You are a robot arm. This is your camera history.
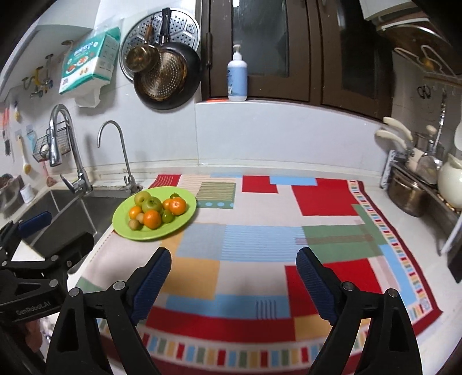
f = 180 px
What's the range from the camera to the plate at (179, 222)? The plate at (179, 222) sits about 36.6 centimeters away.
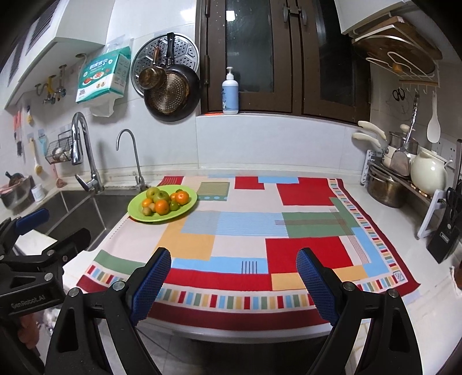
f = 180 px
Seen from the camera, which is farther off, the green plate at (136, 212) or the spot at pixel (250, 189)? Looks like the spot at pixel (250, 189).
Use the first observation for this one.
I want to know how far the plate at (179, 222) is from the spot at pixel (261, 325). I get 26.0 centimeters.
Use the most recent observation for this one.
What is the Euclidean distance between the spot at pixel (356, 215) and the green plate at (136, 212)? About 66.3 centimeters apart.
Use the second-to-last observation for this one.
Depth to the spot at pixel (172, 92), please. 42.4 centimeters or so.
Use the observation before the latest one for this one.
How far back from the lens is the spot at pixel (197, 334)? Estimated at 18.5 centimeters.
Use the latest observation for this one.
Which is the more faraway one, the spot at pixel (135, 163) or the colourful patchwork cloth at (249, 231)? My answer is the spot at pixel (135, 163).
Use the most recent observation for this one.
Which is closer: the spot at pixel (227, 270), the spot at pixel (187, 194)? the spot at pixel (227, 270)
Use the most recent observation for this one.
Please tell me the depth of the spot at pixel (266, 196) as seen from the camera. About 57.2 centimeters.
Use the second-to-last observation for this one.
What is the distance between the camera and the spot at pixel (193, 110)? Maybe 48.8 centimeters.
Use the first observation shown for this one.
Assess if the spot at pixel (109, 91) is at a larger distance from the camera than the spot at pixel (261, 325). Yes.
